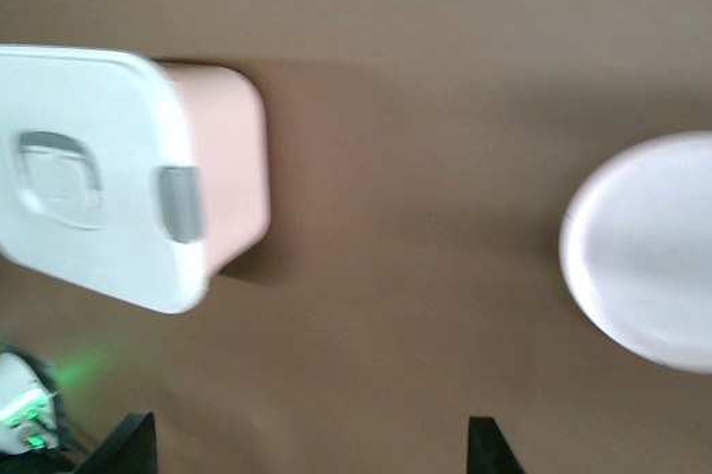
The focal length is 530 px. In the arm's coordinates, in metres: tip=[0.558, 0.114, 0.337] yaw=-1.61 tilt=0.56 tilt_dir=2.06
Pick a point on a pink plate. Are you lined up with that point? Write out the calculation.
Pink plate: at (686, 254)
Where the gripper would land: (531, 170)
Gap right in the picture ≈ 0.123 m
Gap up in the picture ≈ -0.050 m
Picture right, in the arm's axes = (cos(yaw), sin(yaw)) = (cos(-1.61), sin(-1.61)) = (-0.039, -0.999)
Picture up, in the arm's axes = (-sin(yaw), cos(yaw)) = (0.999, -0.039)
Move = gap right × picture right + gap up × picture up = 0.123 × (-0.039, -0.999) + (-0.050) × (0.999, -0.039) = (-0.055, -0.121) m
Target = tip + move = (0.558, 0.114) + (-0.055, -0.121) = (0.503, -0.007) m
Length of the move = √((-0.055)² + (-0.121)²) = 0.133 m
Lined up (within 0.02 m)? 0.133 ≥ 0.02, so no
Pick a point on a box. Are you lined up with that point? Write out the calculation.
Box: at (88, 177)
Where the gripper would land: (531, 170)
Gap right in the picture ≈ -0.363 m
Gap up in the picture ≈ -0.015 m
Picture right, in the arm's axes = (cos(yaw), sin(yaw)) = (cos(-1.61), sin(-1.61)) = (-0.039, -0.999)
Picture up, in the arm's axes = (-sin(yaw), cos(yaw)) = (0.999, -0.039)
Move = gap right × picture right + gap up × picture up = -0.363 × (-0.039, -0.999) + (-0.015) × (0.999, -0.039) = (-0.001, 0.363) m
Target = tip + move = (0.558, 0.114) + (-0.001, 0.363) = (0.557, 0.477) m
Length of the move = √((-0.001)² + 0.363²) = 0.363 m
Lined up (within 0.02 m)? 0.363 ≥ 0.02, so no
